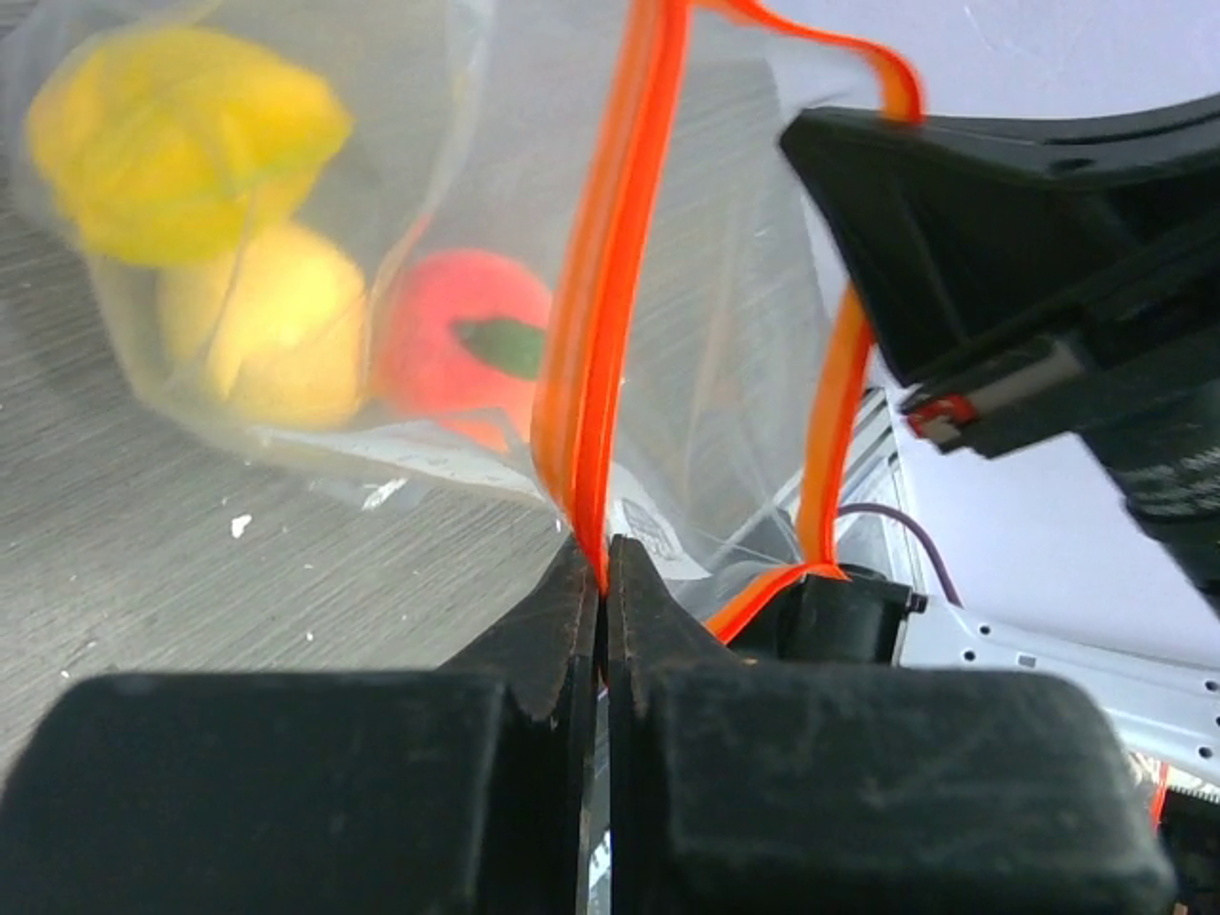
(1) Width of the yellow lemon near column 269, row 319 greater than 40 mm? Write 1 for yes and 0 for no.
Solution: 1
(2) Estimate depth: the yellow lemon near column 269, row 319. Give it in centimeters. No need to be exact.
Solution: 31
